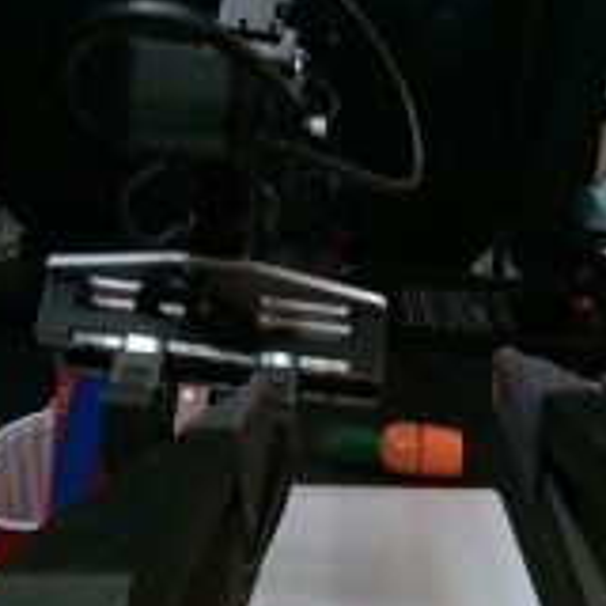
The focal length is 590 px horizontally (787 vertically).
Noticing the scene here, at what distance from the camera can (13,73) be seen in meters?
0.841

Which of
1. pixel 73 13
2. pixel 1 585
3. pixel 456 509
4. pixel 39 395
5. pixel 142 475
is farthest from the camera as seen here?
pixel 73 13

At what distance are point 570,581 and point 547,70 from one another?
77.5 centimetres

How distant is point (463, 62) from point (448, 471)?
1.522 feet

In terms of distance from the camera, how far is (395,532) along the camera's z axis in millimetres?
461

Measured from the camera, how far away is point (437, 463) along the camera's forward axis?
19.70 inches

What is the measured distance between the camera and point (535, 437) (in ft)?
0.396

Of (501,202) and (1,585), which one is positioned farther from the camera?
(501,202)

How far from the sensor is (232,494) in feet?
0.395

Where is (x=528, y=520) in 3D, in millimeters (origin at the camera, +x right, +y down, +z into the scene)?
(187, 136, 474)

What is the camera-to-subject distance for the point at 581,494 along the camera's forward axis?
0.111 metres

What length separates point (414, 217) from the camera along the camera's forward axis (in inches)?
33.61

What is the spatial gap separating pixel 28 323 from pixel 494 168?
2.057ft

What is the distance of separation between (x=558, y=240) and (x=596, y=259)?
0.185 ft

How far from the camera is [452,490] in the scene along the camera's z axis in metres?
0.497

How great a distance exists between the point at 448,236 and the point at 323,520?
1.585ft

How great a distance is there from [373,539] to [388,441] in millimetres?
74

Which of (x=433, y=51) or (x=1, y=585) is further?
(x=433, y=51)

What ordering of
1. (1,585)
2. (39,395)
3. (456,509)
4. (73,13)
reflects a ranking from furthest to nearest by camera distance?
(73,13)
(39,395)
(456,509)
(1,585)

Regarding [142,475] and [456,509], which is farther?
[456,509]

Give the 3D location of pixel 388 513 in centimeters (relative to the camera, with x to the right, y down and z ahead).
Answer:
(7.0, 12.8, 47.6)

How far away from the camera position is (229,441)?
0.116 m

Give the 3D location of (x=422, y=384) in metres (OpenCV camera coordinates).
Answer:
(0.128, 0.065, 0.622)
